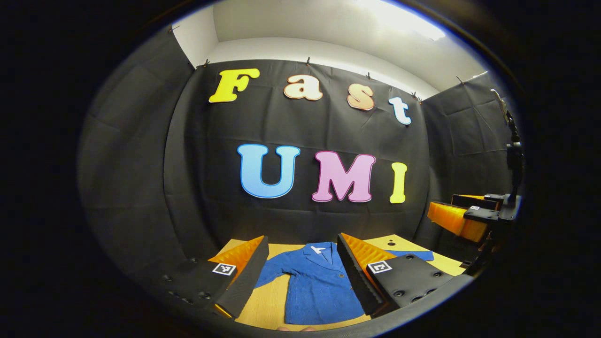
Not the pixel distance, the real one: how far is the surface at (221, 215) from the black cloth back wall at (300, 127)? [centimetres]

Looks like 76 cm.

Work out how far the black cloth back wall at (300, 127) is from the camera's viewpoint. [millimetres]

Maybe 810 mm.

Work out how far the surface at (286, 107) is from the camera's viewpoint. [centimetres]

80 cm from the camera.

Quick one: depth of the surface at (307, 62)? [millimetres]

It's about 800 mm away.

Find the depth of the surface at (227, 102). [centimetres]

It's 77 cm away.

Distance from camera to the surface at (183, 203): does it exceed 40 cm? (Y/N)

Y

